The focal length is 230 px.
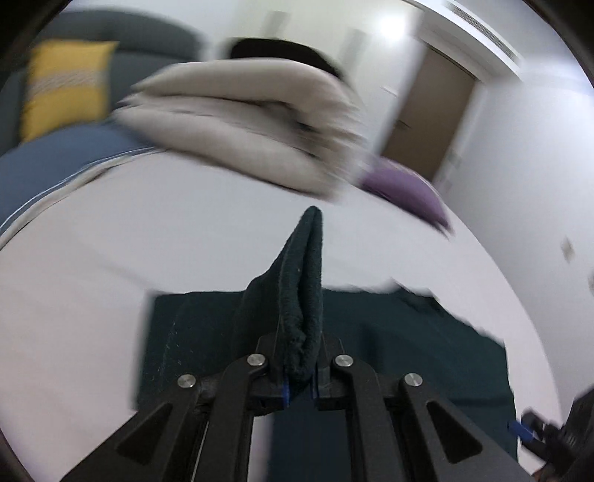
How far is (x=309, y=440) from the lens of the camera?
0.161 meters

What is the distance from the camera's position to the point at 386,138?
88.00 inches

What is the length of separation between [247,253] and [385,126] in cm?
256.8

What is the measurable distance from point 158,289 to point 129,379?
0.403 feet

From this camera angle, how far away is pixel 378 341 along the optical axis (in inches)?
11.01

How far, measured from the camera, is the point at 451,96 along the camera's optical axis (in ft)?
5.535

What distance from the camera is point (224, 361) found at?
7.89 inches

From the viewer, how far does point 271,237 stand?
400mm

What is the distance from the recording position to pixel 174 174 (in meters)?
0.479

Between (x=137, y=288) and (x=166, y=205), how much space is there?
205 millimetres

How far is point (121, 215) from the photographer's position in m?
0.317

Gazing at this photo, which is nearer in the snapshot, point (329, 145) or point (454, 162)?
point (329, 145)

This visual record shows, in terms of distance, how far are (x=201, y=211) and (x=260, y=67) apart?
434 mm

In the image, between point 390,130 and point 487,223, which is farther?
point 390,130

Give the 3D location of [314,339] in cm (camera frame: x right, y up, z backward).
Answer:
(0.7, -3.4, -8.7)

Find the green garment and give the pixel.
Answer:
(300, 281)

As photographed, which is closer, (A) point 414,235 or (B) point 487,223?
(A) point 414,235

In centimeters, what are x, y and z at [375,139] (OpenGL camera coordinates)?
(90.8, 134.9, -226.8)
